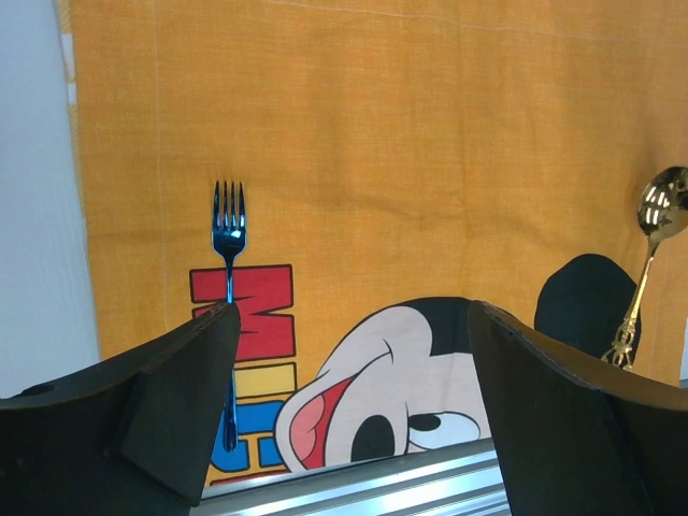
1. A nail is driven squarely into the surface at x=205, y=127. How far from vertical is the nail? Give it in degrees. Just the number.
0
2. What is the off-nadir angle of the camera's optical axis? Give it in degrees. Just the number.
18
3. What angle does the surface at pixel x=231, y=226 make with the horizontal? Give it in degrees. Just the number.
1
